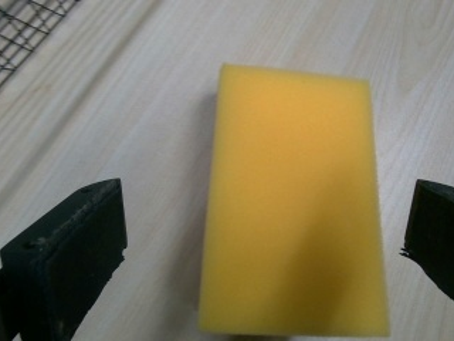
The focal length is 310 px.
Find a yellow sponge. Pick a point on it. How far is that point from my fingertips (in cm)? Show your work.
Where the fingertips would meet: at (264, 191), depth ≈ 11.4 cm
Yellow sponge: at (294, 279), depth ≈ 11.3 cm
Forward = object depth - fingertip depth = 11.3 - 11.4 = -0.1 cm
Right of the fingertips ≈ 1.1 cm
Down from the fingertips ≈ 3.2 cm
Straight-line distance = √(forward² + right² + down²) = √((-0.1)² + 1.1² + 3.2²) = 3.4 cm
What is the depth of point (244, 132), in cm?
12.8
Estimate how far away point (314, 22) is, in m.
0.185
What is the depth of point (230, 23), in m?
0.178
